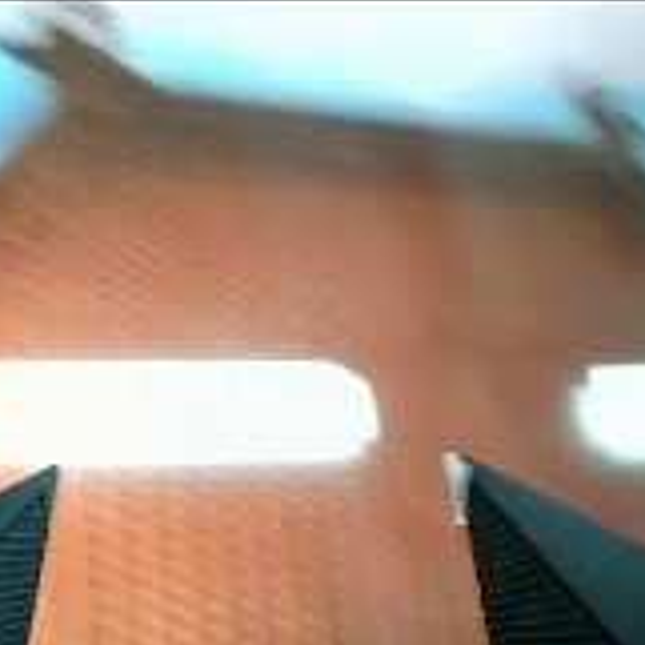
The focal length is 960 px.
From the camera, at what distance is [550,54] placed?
636mm

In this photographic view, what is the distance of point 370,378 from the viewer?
0.491 meters

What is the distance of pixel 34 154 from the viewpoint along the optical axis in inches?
16.98

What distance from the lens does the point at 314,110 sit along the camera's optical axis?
0.520 metres

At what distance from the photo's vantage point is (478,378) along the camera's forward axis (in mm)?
527

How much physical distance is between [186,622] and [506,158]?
1.094 ft

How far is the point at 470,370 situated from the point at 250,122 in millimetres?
176

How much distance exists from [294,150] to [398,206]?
67mm

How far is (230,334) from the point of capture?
458 millimetres

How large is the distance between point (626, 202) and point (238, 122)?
275 mm

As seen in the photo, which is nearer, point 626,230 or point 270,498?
point 270,498

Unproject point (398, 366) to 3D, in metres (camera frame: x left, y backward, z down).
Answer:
(-0.039, -0.502, 0.023)

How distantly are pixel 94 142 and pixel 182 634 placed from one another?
22.8cm

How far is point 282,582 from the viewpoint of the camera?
43.7 centimetres

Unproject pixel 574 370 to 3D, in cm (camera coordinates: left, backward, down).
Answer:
(-14.5, -56.6, 2.8)

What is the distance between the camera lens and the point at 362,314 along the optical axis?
1.635 feet

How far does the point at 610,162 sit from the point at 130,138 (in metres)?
0.327

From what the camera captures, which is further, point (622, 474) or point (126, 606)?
point (622, 474)

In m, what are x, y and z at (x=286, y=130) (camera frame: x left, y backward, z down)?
(0.019, -0.507, -0.101)

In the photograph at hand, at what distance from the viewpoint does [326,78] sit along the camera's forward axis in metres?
0.530
